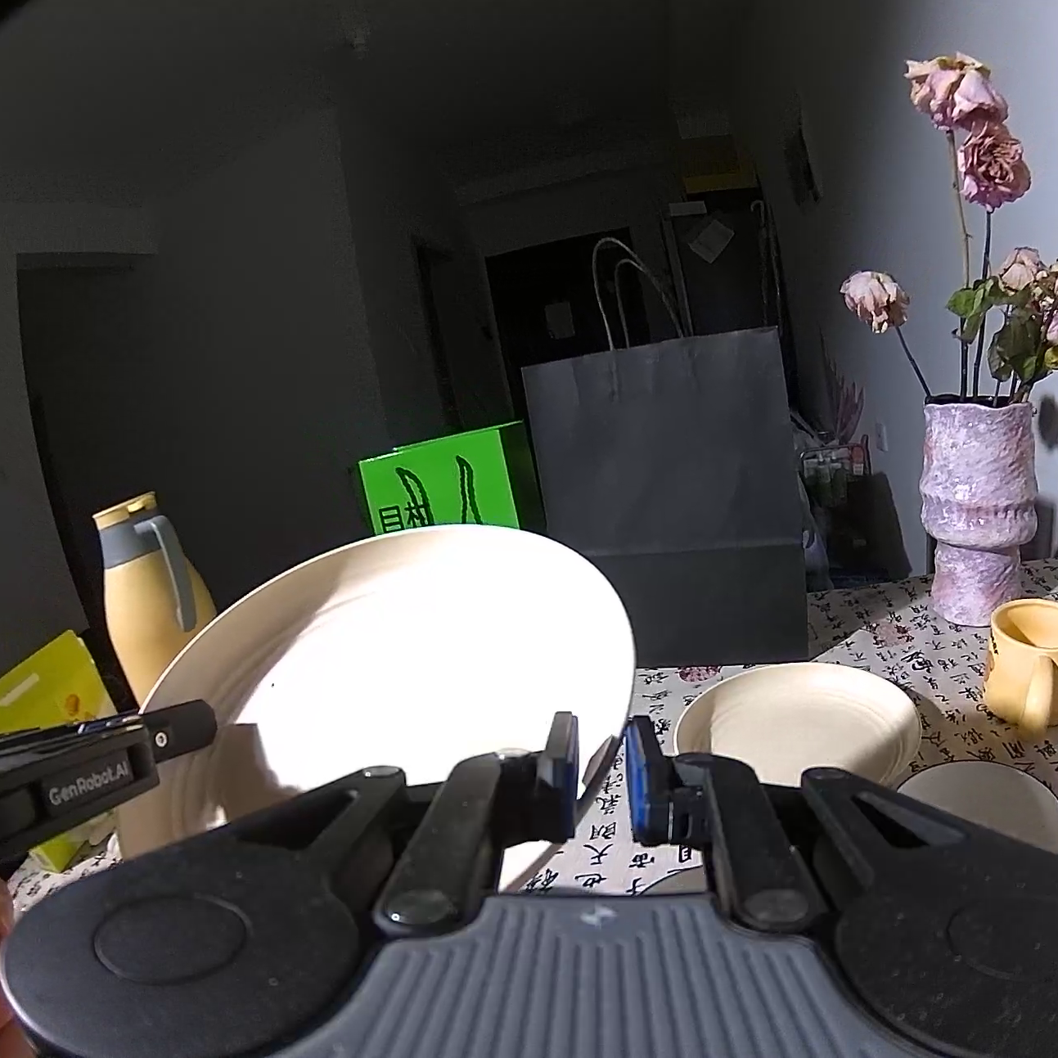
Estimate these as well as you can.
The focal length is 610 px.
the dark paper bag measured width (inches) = 10
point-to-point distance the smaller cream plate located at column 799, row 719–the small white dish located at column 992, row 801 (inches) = 9
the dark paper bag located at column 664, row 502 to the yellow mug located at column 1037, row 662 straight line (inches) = 15
